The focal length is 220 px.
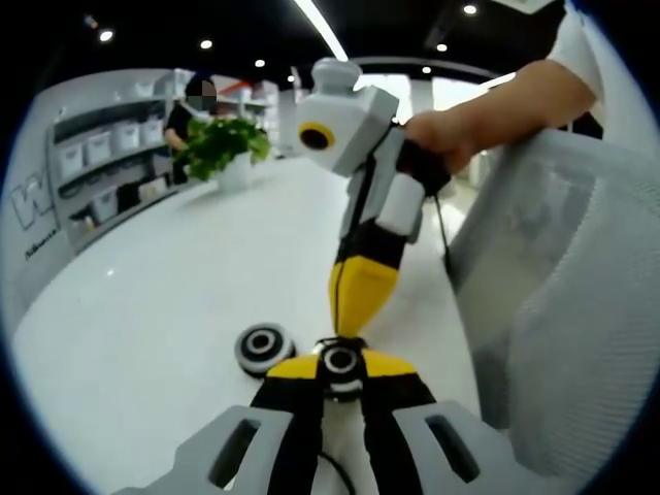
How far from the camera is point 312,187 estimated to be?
0.601 metres

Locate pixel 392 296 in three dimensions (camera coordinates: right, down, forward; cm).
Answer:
(5.1, 3.9, 19.5)

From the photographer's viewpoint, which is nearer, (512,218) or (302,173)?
(512,218)

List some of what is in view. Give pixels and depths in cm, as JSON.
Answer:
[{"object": "small round metal wheel", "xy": [340, 359], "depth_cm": 12.1}]

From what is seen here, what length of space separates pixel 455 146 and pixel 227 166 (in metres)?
0.715

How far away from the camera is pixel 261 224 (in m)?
0.378

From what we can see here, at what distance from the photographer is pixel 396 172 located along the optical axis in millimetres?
114

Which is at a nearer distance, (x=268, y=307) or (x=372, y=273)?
(x=372, y=273)

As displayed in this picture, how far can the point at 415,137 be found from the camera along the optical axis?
0.137m

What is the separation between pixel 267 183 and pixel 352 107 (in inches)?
27.95

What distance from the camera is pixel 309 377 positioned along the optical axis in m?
0.081

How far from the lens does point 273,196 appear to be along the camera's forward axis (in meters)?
0.554

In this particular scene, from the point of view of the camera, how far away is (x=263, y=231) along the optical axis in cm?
34.9

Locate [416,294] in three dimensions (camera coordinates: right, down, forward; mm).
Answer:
(75, 38, 194)

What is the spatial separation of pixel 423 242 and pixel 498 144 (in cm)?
16.3

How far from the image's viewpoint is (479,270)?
0.671ft

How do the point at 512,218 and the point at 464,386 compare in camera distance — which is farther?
the point at 512,218

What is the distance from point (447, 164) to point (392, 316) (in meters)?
0.140
